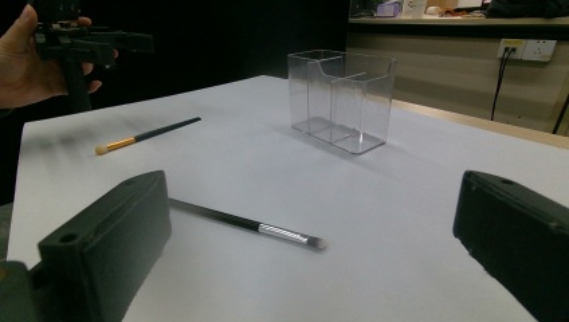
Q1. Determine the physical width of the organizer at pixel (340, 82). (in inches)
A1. Width-wise, the organizer at pixel (340, 82) comes in at 5.1 inches.

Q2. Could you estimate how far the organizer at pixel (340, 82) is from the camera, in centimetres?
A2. The camera is separated from the organizer at pixel (340, 82) by 31.4 centimetres.

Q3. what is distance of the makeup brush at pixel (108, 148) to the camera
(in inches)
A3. The makeup brush at pixel (108, 148) appears at a camera distance of 14.6 inches.

